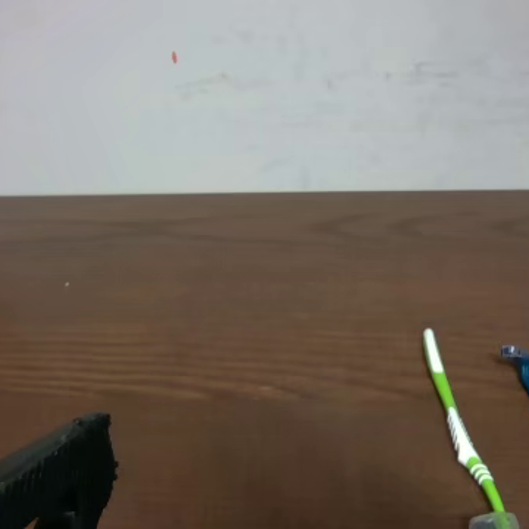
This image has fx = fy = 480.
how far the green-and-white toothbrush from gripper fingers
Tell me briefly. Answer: The gap between the jaw tips and the green-and-white toothbrush is about 203 millimetres.
